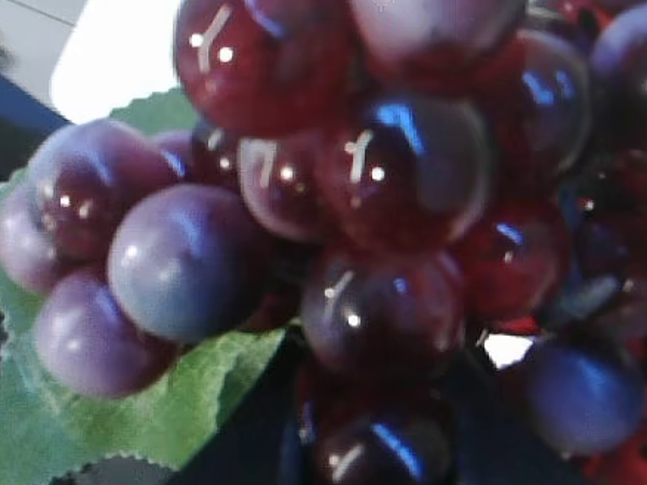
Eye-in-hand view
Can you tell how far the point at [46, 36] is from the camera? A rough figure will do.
Approximately 41 inches
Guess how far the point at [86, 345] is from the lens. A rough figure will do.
Approximately 4 inches
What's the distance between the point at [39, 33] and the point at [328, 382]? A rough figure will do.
Approximately 42 inches
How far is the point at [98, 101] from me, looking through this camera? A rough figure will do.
Approximately 28 inches
